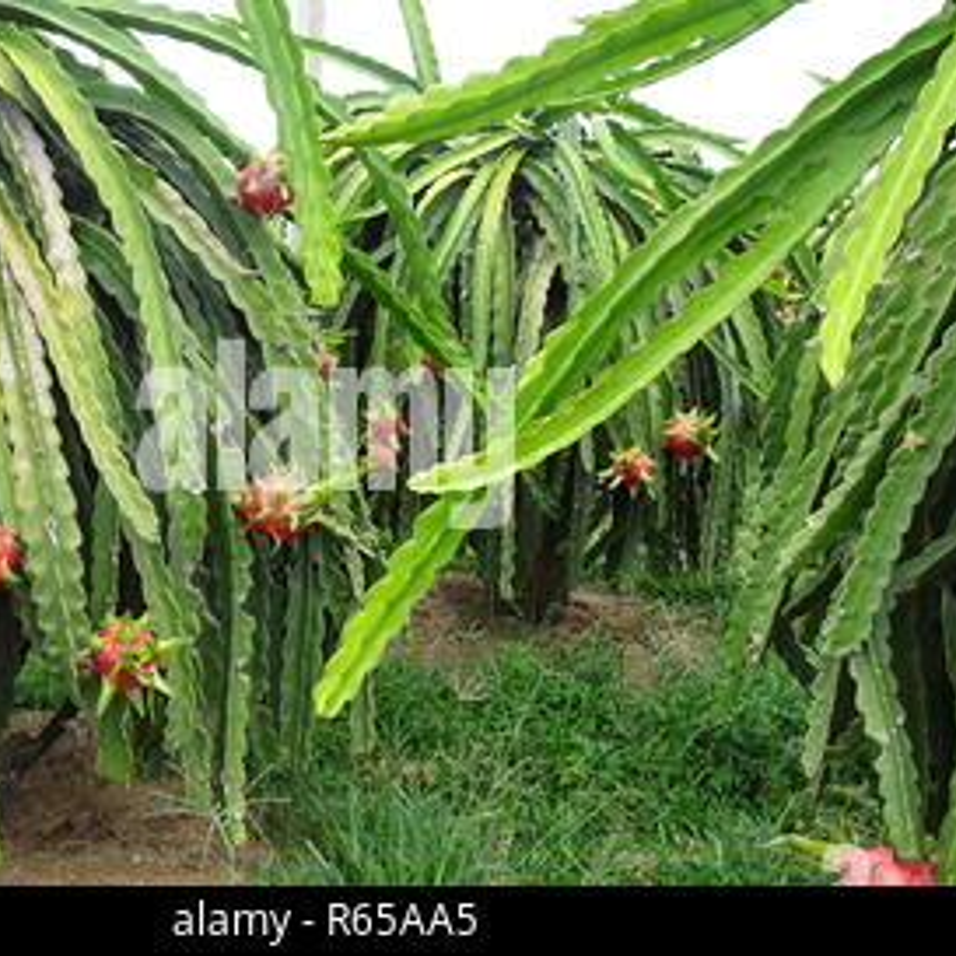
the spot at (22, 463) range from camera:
262 centimeters
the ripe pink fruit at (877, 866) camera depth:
220 centimeters
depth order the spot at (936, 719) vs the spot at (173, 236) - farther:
The spot at (173, 236)
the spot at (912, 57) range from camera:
229 centimeters
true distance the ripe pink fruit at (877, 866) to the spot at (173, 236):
136 centimeters
